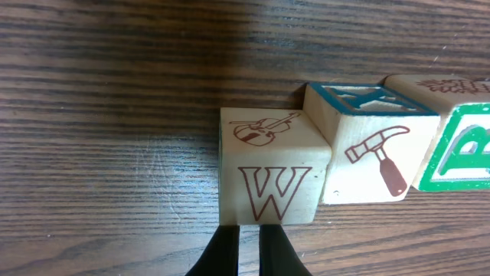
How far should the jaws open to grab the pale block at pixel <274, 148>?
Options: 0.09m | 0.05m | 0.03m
0.03m
